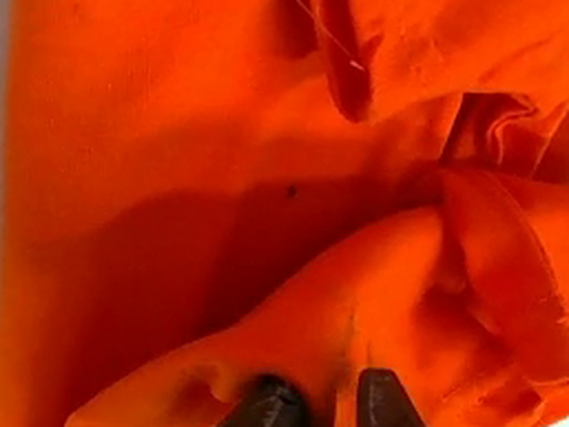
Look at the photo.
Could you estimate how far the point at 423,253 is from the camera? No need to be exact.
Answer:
197 millimetres.
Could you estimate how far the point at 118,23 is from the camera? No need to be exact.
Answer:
143 millimetres.
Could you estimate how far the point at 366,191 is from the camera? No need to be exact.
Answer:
211 millimetres.
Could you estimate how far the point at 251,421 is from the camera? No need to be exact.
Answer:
112 millimetres.
